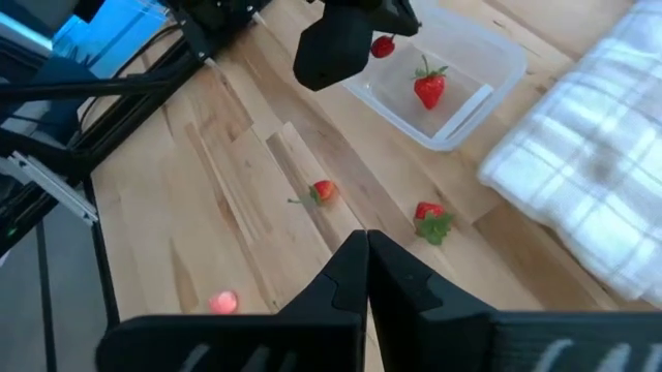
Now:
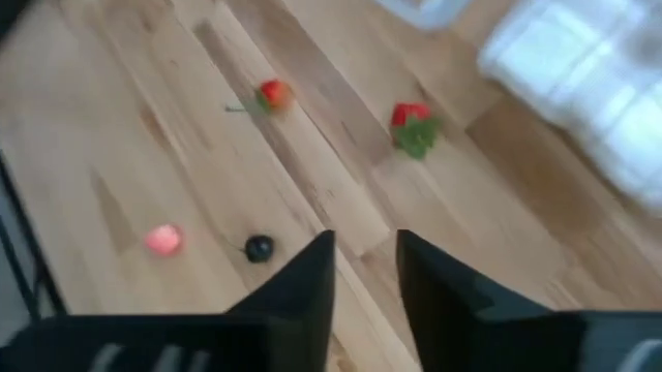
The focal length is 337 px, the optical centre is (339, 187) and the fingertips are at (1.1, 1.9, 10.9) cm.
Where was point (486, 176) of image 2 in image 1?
[491, 261]
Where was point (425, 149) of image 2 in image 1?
[442, 237]
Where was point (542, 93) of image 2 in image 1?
[525, 200]
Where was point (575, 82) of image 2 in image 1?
[548, 193]
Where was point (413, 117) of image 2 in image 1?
[431, 213]
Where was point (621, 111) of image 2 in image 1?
[584, 215]
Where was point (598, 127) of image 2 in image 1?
[568, 227]
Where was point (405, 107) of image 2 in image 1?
[426, 206]
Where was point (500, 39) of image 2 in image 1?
[492, 161]
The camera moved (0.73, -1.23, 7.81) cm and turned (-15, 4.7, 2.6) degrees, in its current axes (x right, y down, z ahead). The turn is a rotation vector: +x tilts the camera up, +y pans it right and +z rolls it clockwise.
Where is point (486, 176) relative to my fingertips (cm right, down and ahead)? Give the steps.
Same point in image 1: (491, 261)
Lens distortion: small
Without the rotation = (491, 261) rotated by (15, -4.7, -2.6) degrees = (457, 165)
Disparity in x = 457 - 486 = -29 px
Pixels from centre = 457 - 339 = 118 px
Depth = (focal length * move right - pixels from centre * move ahead) / disparity = (337 * 0.73 - 118 * 7.81) / (-29) = (246.01 - 921.58) / (-29) = -675.57 / (-29) = 23.3 cm
Right of the camera = (x - centre x) * depth / focal length = (486 - 339) * 23.3 / 337 = 10.2 cm
Down from the camera = (y - centre y) * depth / focal length = (176 - 187) * 23.3 / 337 = -0.8 cm
From the fingertips = (right, down, depth) - fingertips = (10.2, -0.8, 23.3) - (1.1, 1.9, 10.9) = (9.1, -2.7, 12.4) cm
Between the fingers? no
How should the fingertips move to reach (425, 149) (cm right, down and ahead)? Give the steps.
Same point in image 1: (442, 237)
Lens distortion: small
Without the rotation = (442, 237) rotated by (15, -4.7, -2.6) degrees = (412, 144)
Disparity in x = 412 - 425 = -13 px
Pixels from centre = 412 - 339 = 73 px
Depth = (focal length * move right - pixels from centre * move ahead) / disparity = (337 * 0.73 - 73 * 7.81) / (-13) = (246.01 - 570.13) / (-13) = -324.12 / (-13) = 24.9 cm
Right of the camera = (x - centre x) * depth / focal length = (425 - 339) * 24.9 / 337 = 6.4 cm
Down from the camera = (y - centre y) * depth / focal length = (149 - 187) * 24.9 / 337 = -2.8 cm
From the fingertips = (right, down, depth) - fingertips = (6.4, -2.8, 24.9) - (1.1, 1.9, 10.9) = (5.3, -4.7, 14.0) cm
Between the fingers? no
